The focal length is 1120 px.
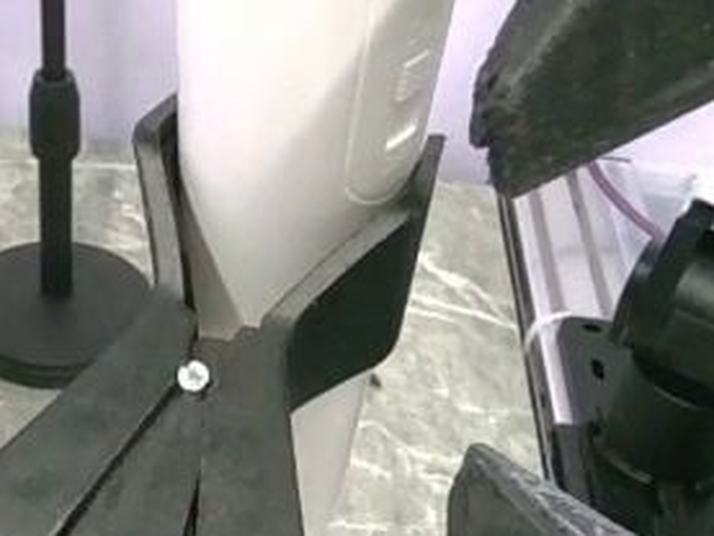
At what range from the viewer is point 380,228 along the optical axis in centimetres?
13.4

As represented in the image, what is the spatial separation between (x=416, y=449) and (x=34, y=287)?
0.221 m

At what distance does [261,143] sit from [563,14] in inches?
1.70

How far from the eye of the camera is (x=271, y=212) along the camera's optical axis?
130 mm

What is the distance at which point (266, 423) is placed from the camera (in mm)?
127

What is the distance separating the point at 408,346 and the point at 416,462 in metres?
0.087

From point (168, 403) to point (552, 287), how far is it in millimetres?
581

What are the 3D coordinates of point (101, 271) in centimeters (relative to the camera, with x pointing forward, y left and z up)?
(61.1, 14.3, -0.2)

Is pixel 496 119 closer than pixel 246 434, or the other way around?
pixel 496 119

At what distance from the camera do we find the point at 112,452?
0.127 meters

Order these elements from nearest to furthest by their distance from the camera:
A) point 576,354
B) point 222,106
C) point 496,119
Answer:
point 496,119
point 222,106
point 576,354

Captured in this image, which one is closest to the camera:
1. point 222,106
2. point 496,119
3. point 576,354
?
point 496,119

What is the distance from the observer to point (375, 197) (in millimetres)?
131

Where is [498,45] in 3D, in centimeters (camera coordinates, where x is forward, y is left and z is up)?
(9.6, -1.1, 1.8)

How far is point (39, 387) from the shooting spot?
1.813 ft

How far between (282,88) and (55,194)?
1.456ft

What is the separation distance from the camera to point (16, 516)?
0.402 feet

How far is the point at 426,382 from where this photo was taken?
609 millimetres

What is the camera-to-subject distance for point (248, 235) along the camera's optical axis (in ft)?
0.431

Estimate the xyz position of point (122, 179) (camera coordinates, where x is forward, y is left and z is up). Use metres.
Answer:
(0.713, 0.153, 0.057)

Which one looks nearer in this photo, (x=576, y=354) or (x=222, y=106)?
(x=222, y=106)

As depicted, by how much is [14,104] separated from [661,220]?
0.452 m
